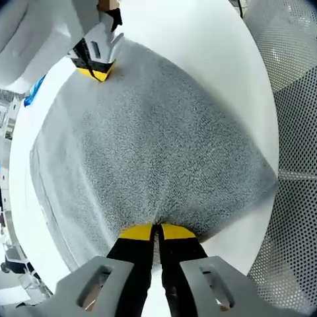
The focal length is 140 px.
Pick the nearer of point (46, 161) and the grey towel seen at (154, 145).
the grey towel seen at (154, 145)
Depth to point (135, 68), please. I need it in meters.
about 0.148 m
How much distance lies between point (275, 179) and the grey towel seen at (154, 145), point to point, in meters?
about 0.116 m
